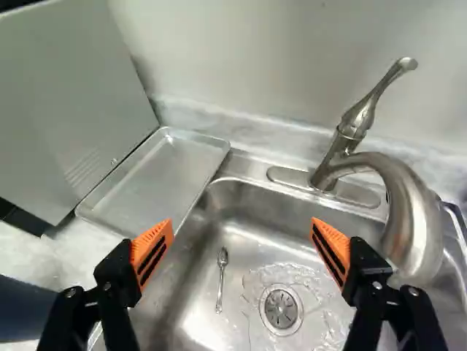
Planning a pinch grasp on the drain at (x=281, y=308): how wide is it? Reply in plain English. Width-wise, the drain at (x=281, y=308) comes in at 4.3in.
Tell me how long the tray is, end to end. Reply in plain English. The length of the tray is about 12.4in.
